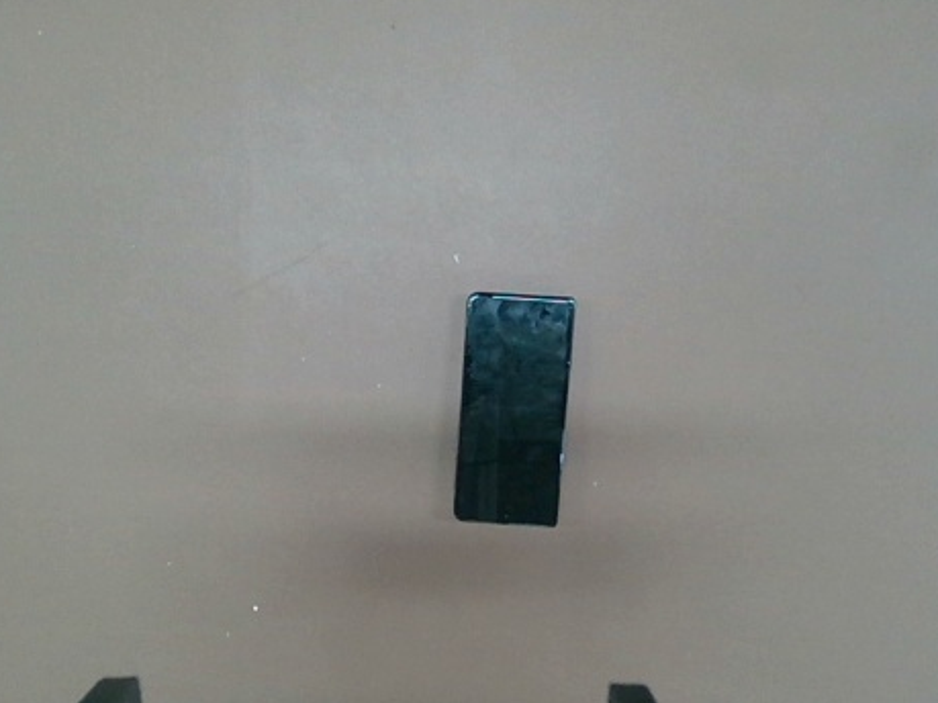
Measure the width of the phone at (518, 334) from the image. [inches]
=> 2.7 in
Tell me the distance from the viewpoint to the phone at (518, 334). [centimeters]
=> 52.9 cm
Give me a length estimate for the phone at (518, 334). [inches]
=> 6.1 in
